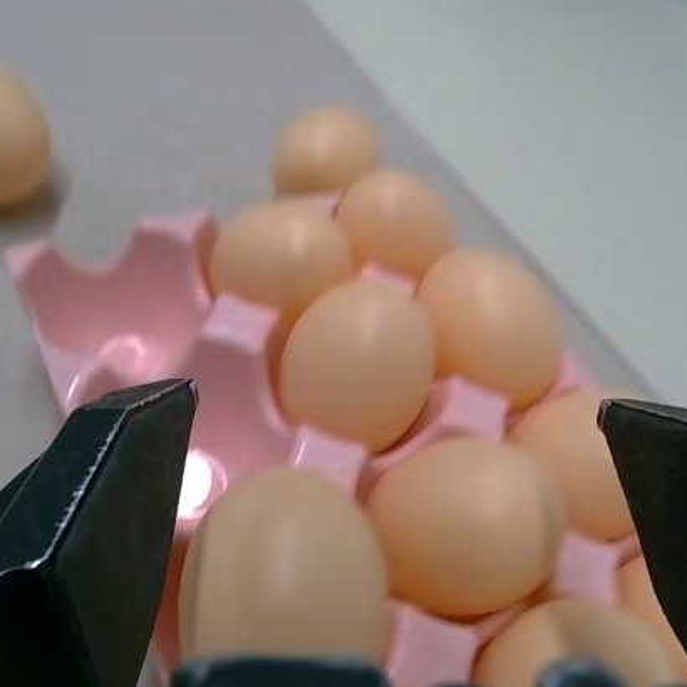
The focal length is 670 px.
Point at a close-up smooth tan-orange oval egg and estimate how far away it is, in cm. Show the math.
Position in the image: (359, 352)
Opposite edges: (291, 333), (429, 385)
Size in pixels = √((429 - 291)² + (385 - 333)²) = 147 px
True size ≈ 3.9 cm
Depth = focal length · true size / size in pixels = 670 · 3.9 / 147 = 17.8 cm
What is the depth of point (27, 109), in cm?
21.2
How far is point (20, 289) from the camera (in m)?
0.170
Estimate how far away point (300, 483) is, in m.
0.133
